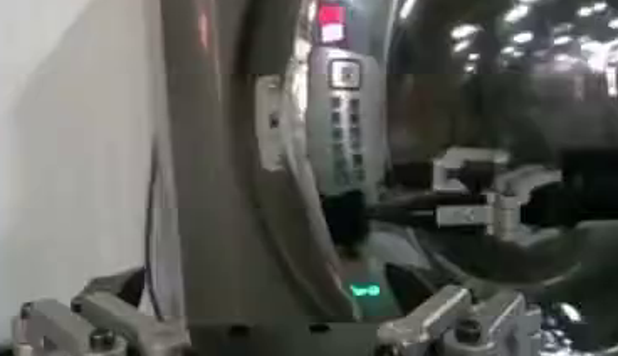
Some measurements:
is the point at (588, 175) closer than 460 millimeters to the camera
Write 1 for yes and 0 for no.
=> 1
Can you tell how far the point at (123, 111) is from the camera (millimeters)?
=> around 1106 millimeters
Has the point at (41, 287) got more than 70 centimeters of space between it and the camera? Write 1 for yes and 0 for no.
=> 1
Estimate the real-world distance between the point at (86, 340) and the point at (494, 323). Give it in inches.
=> around 4.2 inches
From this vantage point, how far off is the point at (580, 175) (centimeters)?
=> around 35.4 centimeters
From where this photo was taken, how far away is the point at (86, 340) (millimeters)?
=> around 134 millimeters
